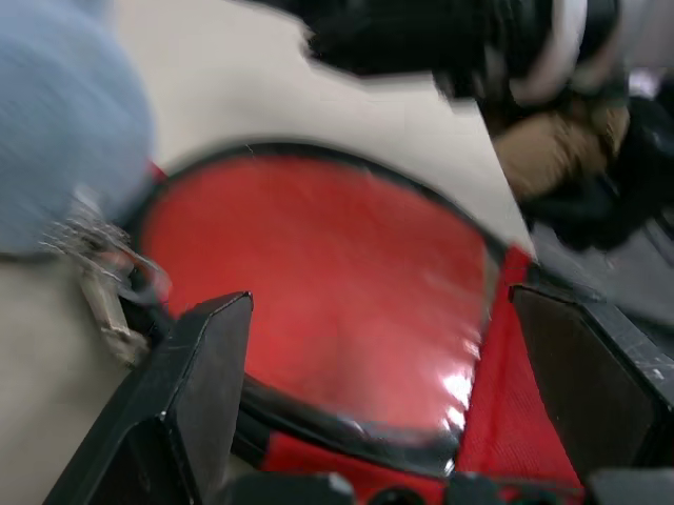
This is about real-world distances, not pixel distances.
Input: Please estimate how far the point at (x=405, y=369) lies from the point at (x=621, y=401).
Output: 94 millimeters.
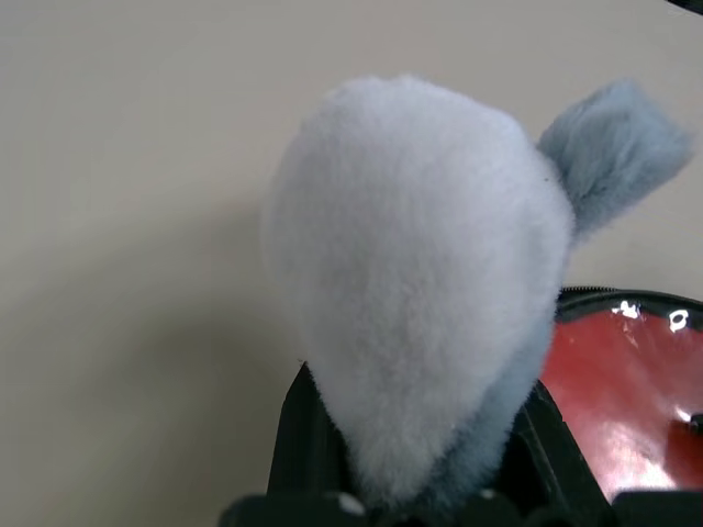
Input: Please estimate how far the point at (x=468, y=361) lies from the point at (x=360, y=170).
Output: 32 millimeters.
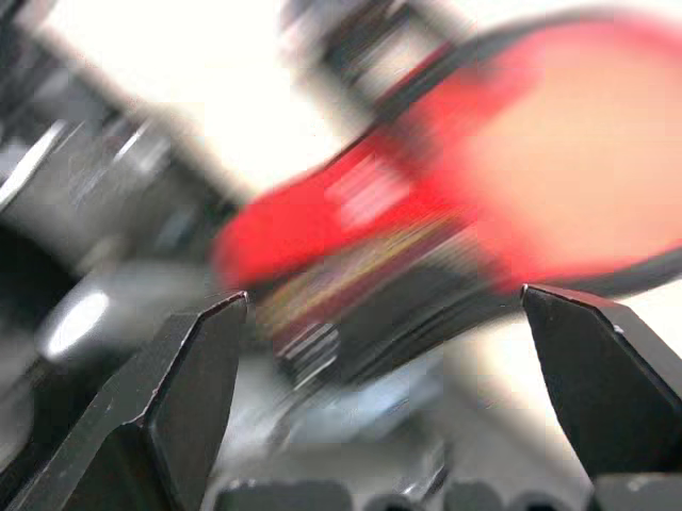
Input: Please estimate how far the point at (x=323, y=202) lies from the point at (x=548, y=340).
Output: 143 millimeters.
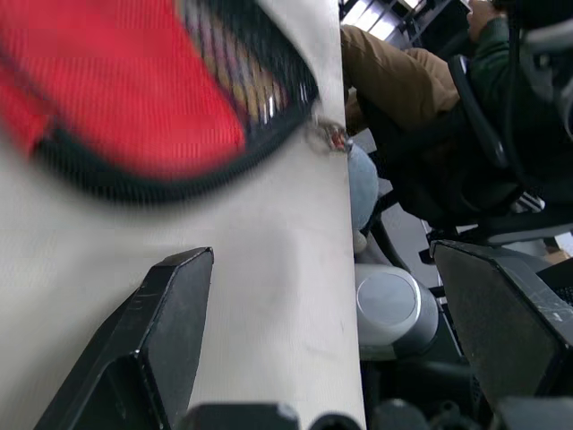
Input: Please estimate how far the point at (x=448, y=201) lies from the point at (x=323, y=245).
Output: 737 millimeters.
